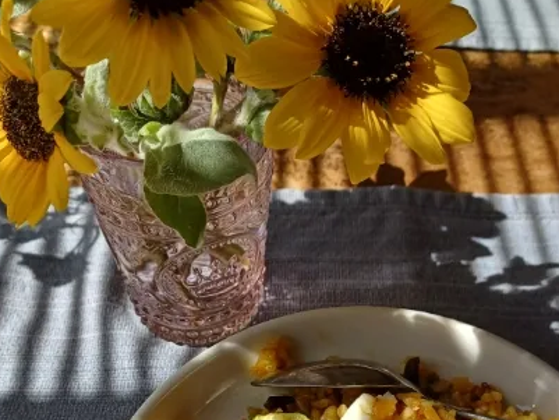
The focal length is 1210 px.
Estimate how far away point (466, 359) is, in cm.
54.0
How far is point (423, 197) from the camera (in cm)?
64.4
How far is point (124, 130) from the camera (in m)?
0.431
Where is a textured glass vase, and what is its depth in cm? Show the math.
Position in the image: (177, 267)
Opposite edges: (94, 154), (255, 311)
Span in pixels = sqrt((255 - 94)**2 + (311 - 154)**2) = 225 px
Real span ~ 10.2 cm
Distance = focal length * real span / span in pixels = 1210 * 10.2 / 225 = 54.9 cm
